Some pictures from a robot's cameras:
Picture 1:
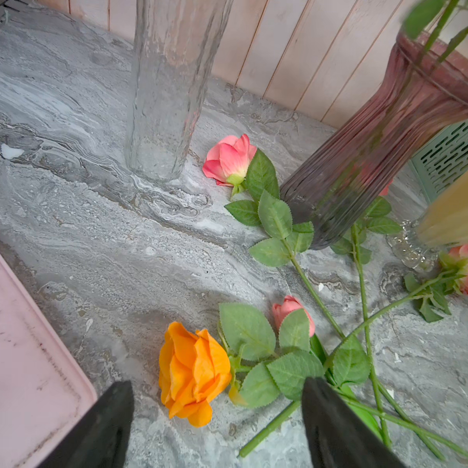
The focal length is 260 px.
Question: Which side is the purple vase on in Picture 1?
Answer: right

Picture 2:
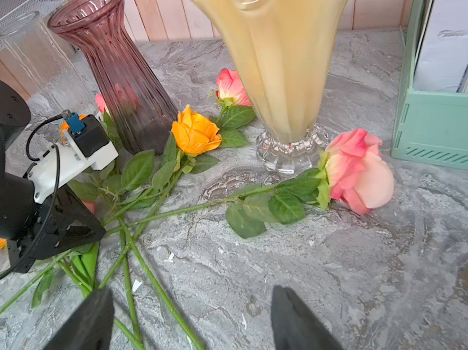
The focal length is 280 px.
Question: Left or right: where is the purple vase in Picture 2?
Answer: left

